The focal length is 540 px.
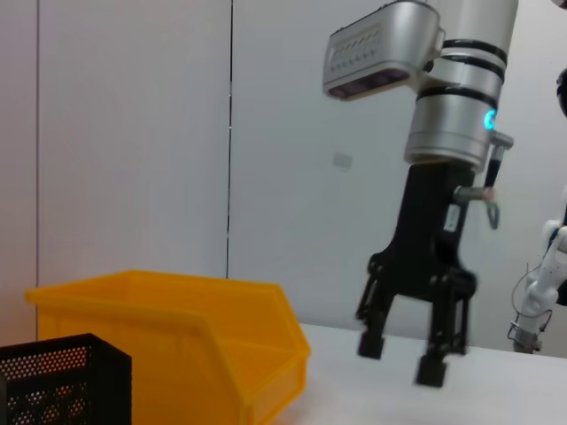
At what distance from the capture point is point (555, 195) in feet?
7.158

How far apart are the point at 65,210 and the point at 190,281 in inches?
6.35

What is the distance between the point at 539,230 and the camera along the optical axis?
2.211m

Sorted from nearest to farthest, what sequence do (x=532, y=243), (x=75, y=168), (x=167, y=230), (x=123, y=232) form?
1. (x=75, y=168)
2. (x=123, y=232)
3. (x=167, y=230)
4. (x=532, y=243)

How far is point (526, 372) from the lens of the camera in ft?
2.157

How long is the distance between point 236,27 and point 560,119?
1.736m

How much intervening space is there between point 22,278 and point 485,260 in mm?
2077

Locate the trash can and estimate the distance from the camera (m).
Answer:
[177, 328], 0.413 m

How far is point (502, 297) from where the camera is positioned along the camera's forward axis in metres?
2.267

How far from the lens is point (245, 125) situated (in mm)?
901

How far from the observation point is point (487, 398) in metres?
0.571

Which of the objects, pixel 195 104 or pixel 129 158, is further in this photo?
pixel 195 104

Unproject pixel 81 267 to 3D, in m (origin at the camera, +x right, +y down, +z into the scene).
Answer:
(-0.222, 0.059, 0.614)

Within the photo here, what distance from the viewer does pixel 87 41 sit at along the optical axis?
611 mm

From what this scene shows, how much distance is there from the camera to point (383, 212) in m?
0.826

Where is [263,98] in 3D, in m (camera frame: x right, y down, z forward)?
(-0.023, -0.192, 0.887)

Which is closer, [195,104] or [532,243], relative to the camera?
[195,104]

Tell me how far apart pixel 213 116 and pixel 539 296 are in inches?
57.02
